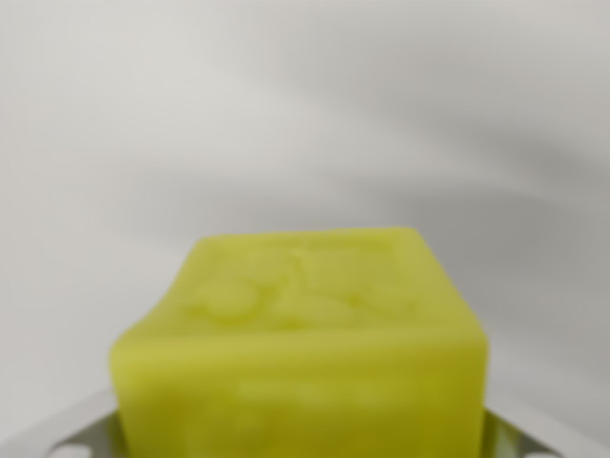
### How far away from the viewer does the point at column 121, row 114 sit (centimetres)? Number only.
22.0

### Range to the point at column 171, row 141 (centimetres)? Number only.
22.4

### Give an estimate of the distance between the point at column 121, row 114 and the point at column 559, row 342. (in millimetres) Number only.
243

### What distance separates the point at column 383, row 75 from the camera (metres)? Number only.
0.214

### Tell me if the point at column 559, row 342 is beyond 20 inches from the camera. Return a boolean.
false

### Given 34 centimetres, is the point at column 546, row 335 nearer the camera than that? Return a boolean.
true

